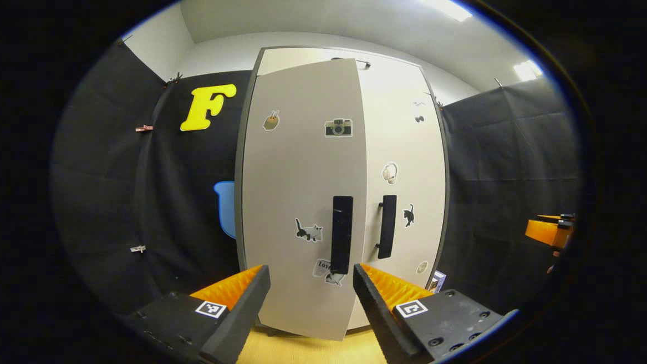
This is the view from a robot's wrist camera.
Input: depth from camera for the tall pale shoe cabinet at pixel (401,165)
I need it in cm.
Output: Around 39.5 cm.
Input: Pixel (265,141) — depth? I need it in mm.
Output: About 356 mm from the camera.
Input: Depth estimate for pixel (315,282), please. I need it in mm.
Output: Depth: 314 mm.
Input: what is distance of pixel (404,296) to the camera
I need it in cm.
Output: 8.0 cm from the camera.
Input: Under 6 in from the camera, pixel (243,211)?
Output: No.
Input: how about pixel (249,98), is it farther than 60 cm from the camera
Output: No.
